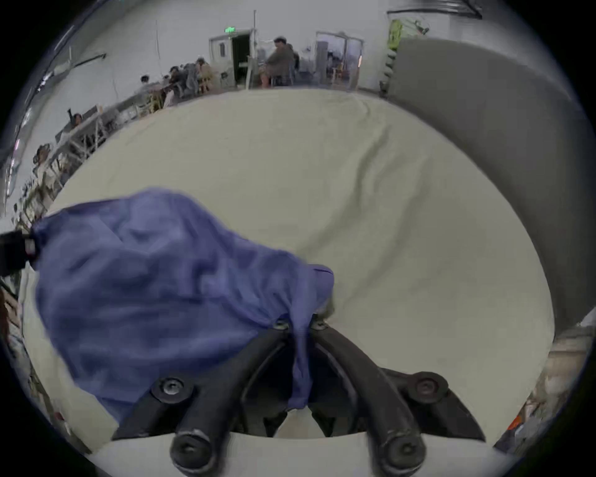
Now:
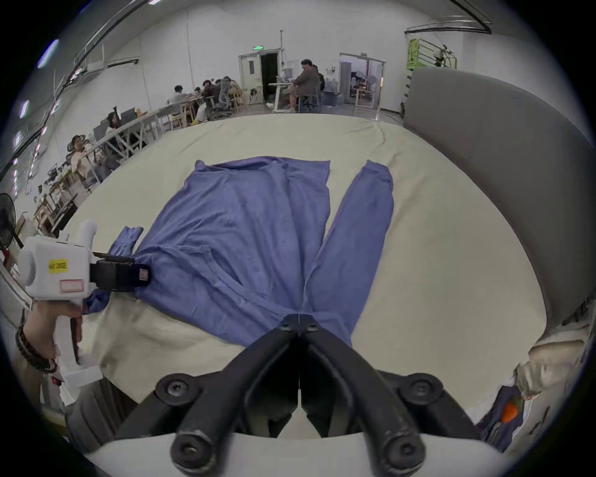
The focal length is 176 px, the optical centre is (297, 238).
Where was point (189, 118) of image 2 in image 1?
[156, 108]
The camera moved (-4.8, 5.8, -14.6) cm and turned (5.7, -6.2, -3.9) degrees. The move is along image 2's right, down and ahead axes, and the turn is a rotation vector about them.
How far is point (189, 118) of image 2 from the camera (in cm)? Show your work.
Same point in image 1: (156, 108)
Lens distortion: too large to triangulate
Estimated depth ≈ 347.4 cm
